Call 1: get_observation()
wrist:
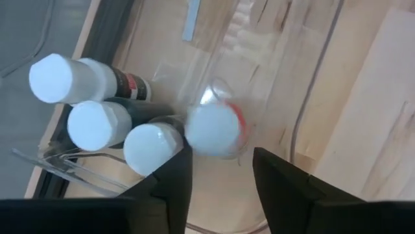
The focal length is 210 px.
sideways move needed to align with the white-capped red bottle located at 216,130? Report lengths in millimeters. Left by 6 mm
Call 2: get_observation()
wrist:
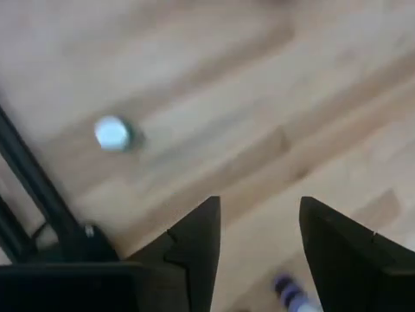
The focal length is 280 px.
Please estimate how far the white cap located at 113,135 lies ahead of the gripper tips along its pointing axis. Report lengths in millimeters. About 150 mm
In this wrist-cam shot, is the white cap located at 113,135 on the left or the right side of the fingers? Left
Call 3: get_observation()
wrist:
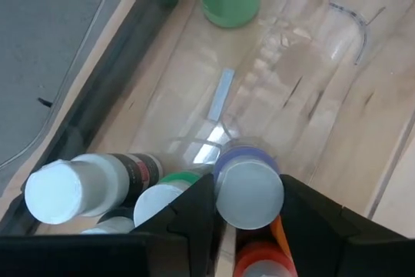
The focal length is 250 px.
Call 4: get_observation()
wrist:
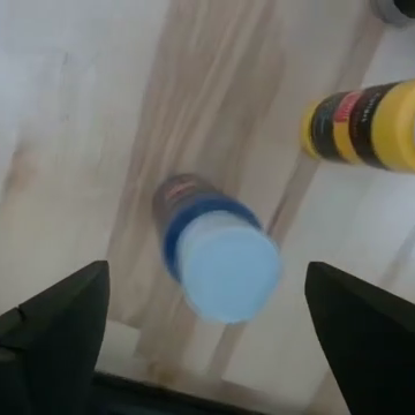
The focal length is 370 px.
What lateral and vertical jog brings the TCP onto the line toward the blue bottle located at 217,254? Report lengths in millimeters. Left by 2 mm, up by 13 mm
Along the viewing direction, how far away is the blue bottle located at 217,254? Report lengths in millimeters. About 94 mm
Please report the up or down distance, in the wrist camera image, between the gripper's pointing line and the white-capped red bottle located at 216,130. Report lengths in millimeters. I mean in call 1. Up by 17 mm
